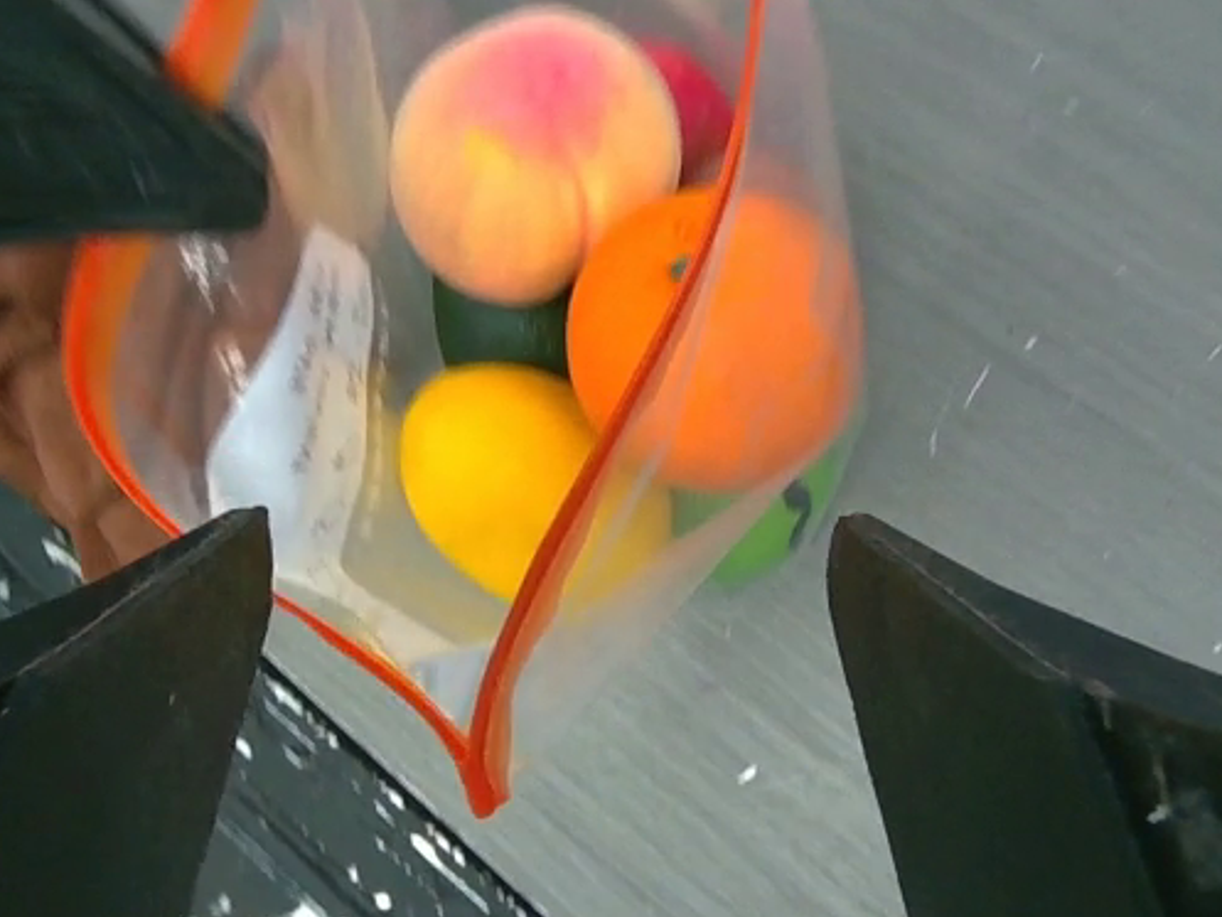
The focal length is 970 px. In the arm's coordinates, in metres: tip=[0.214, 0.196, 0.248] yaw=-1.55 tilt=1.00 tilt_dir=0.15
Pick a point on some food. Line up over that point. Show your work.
Food: at (529, 148)
Where the gripper would land: (670, 525)
Gap right in the image ≈ -0.022 m
Gap up in the image ≈ 0.095 m
Image right, in the arm's axes = (cos(yaw), sin(yaw)) = (cos(-1.55), sin(-1.55)) = (0.021, -1.000)
Image up, in the arm's axes = (-sin(yaw), cos(yaw)) = (1.000, 0.021)
Move = gap right * image right + gap up * image up = -0.022 * (0.021, -1.000) + 0.095 * (1.000, 0.021) = (0.095, 0.024) m
Goal = tip + move = (0.214, 0.196) + (0.095, 0.024) = (0.309, 0.220) m
Length of the move = sqrt(0.095^2 + 0.024^2) = 0.098 m
Lined up already (within 0.02 m)? 0.098 >= 0.02, so no
